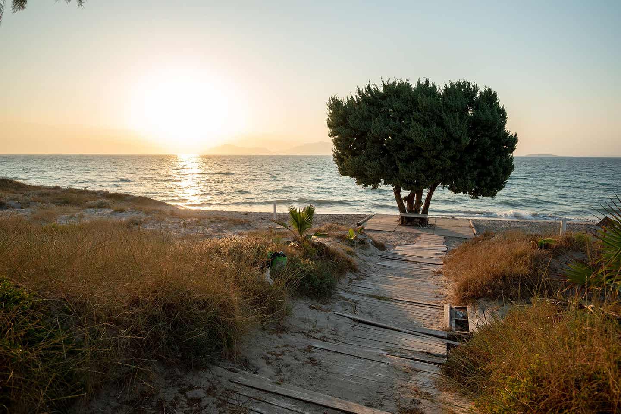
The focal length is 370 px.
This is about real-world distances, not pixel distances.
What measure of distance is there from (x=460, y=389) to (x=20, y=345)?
4356mm

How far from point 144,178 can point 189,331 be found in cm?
6739

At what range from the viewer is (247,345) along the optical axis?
511cm

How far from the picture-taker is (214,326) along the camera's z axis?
462 centimetres

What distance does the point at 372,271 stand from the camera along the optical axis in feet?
34.8

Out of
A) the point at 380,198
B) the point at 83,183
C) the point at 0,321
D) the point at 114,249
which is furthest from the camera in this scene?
the point at 83,183

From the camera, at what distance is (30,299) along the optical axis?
360cm

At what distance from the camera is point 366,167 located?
16594mm

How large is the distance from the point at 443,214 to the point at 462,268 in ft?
71.3

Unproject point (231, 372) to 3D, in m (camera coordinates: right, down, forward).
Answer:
(-0.93, 1.95, 4.41)

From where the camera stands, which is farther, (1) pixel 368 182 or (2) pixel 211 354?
(1) pixel 368 182

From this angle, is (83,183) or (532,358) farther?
(83,183)

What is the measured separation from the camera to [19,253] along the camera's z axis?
4.29 m

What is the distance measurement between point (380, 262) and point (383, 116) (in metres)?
7.68

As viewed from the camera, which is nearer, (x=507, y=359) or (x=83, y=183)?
(x=507, y=359)

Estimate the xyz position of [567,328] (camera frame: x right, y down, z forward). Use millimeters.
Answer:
(2262, 1073, 3301)

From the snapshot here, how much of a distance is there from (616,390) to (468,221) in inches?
730

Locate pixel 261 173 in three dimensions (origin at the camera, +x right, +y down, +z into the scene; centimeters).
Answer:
(-1017, -710, 7856)

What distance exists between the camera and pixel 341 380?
4.74 m

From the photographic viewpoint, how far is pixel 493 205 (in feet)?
119

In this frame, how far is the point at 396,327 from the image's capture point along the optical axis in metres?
6.71

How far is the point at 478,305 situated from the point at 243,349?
16.5 feet

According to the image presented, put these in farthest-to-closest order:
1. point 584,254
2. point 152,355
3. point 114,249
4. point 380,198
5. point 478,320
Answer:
point 380,198, point 584,254, point 478,320, point 114,249, point 152,355
